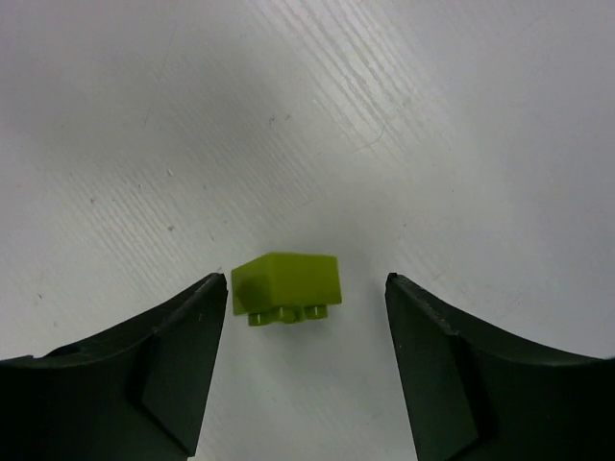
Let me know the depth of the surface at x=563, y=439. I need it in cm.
Somewhere near 5.1 cm.

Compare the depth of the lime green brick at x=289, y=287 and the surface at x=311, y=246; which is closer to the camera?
Should be the lime green brick at x=289, y=287.

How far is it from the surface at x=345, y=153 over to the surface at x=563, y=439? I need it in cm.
Just about 13.5 cm.

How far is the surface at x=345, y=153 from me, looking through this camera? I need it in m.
The camera is 0.170 m from the surface at x=345, y=153.

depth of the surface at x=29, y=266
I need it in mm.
Roughly 179 mm from the viewpoint.

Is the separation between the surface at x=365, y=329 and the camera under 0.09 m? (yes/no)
no

